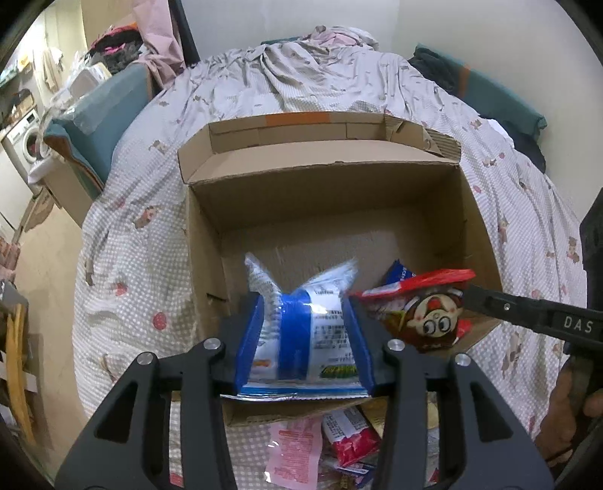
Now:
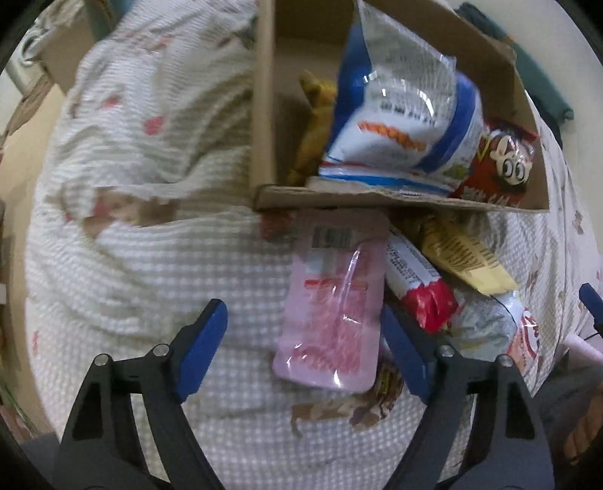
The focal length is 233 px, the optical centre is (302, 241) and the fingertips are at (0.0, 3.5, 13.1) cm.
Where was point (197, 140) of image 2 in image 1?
[192, 339]
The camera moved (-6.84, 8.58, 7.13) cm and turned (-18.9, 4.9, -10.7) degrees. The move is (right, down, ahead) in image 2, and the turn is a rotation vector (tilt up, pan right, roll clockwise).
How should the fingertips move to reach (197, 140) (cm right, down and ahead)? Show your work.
In image 1: (192, 339)
Lens distortion: too large to triangulate
Depth by eye ≈ 15.5 cm
Right of the camera ≈ -8.2 cm
Down from the camera ≈ -7.9 cm
From the fingertips = (right, down, depth) − fingertips = (-8.2, -7.9, 15.5) − (0.0, 3.5, 13.1) = (-8.2, -11.4, 2.4) cm
Between the fingers? no
